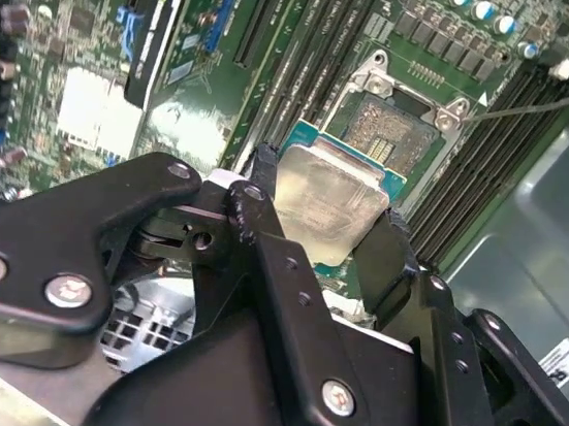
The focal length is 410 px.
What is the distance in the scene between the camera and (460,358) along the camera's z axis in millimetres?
85

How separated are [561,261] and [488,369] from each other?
139 millimetres

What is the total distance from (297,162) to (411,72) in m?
0.129

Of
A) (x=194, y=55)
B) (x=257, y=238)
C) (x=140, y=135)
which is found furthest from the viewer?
(x=140, y=135)

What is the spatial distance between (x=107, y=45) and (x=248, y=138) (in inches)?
3.63

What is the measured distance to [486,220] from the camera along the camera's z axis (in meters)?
0.269

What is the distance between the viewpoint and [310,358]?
0.065 metres

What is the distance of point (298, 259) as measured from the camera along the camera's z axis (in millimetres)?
89

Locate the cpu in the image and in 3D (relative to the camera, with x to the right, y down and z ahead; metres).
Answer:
[328, 202], at (0.016, -0.004, 0.144)

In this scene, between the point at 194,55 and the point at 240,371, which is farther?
the point at 194,55

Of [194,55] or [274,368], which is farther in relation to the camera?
[194,55]

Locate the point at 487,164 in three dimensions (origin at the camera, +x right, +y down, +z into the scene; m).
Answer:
(0.126, -0.030, 0.249)

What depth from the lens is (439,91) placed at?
23.2cm

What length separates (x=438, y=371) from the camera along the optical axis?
7.8 cm

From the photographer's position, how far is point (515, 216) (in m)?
0.250

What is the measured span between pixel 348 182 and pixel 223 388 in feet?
0.303

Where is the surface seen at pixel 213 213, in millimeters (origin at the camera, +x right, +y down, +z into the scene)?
(-18, 0, 105)

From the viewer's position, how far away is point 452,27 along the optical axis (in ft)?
0.709
